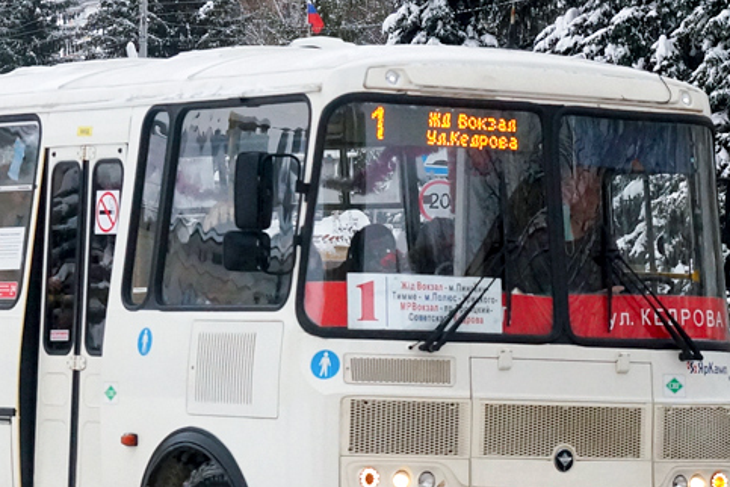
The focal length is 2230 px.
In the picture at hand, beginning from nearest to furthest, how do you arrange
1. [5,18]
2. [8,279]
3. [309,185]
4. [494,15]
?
[309,185]
[8,279]
[494,15]
[5,18]

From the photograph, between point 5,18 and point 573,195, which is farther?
point 5,18

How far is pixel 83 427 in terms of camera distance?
11047 millimetres

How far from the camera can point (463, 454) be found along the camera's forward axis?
383 inches

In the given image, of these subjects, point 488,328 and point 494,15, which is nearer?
point 488,328

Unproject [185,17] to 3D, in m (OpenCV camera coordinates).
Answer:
(-5.10, -6.42, 63.15)

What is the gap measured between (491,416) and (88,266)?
2494 millimetres

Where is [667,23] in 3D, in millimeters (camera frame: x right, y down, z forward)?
(5076, -3700, 37779)

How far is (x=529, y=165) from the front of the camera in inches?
398

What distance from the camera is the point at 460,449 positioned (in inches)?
383

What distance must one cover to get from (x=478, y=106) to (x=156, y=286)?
1.86 metres

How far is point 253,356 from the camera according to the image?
392 inches

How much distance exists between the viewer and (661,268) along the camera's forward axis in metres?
10.5

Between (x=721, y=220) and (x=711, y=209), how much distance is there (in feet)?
0.30

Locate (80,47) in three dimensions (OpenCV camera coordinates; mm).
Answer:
(-8835, -6083, 69030)

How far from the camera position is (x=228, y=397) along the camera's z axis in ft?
33.1

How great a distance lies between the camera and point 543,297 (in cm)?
997

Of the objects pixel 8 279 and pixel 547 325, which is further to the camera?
pixel 8 279

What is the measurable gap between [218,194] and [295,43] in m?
1.02

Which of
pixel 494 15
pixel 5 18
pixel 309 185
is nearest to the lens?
pixel 309 185

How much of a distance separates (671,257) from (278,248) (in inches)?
76.2

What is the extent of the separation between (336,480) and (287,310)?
0.78 m

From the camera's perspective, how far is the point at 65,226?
11.4m
